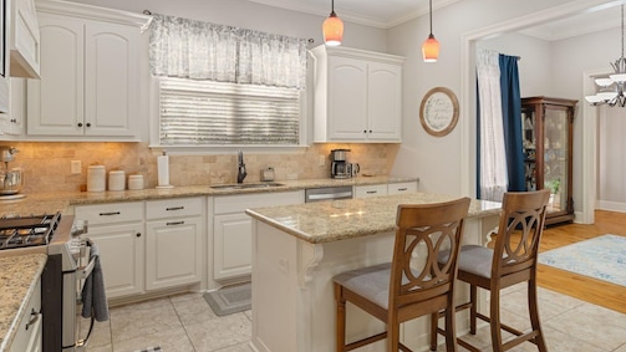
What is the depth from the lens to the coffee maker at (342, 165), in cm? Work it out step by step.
Edges: (341, 148), (341, 178)
Physical size parallel to the image plane ≈ 37.0 cm
Apparent size = 178 - 148 = 30 px
Focal length ≈ 390 px
Distance from the camera = focal length · physical size / apparent size = 390 · 37.0 / 30 = 481.0 cm
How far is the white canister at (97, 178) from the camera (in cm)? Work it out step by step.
Edges: (96, 164), (96, 192)
Physical size parallel to the image plane ≈ 24.0 cm
Apparent size = 192 - 164 = 28 px
Distance from the camera = focal length · physical size / apparent size = 390 · 24.0 / 28 = 334.3 cm
